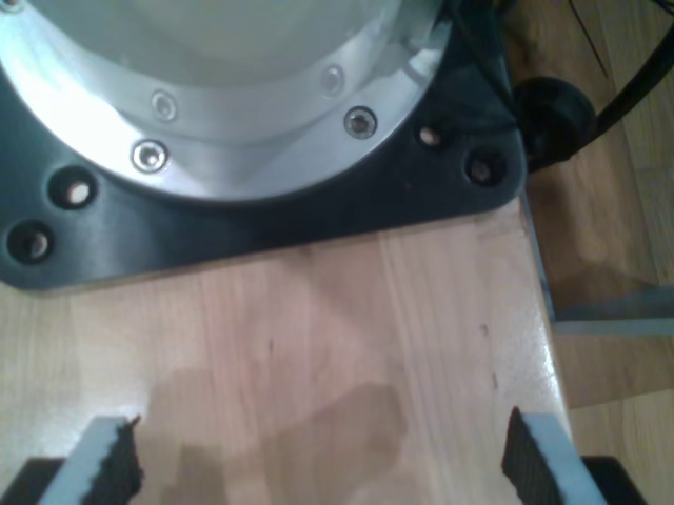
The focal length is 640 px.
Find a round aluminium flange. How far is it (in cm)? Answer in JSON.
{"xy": [246, 88], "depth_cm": 10.5}
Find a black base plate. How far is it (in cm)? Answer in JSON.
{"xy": [132, 231], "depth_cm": 17.3}
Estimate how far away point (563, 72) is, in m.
1.019
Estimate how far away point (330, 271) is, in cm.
18.0
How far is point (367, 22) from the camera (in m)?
0.099
